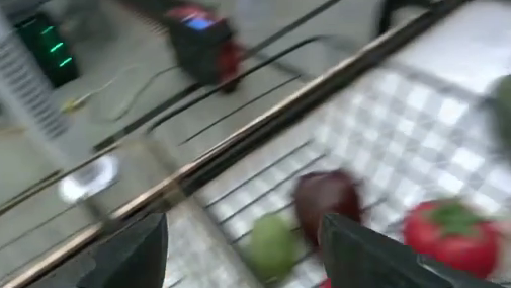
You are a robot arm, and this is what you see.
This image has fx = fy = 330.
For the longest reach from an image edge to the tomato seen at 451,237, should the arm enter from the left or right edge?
left
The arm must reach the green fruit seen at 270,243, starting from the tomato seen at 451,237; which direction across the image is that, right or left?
left
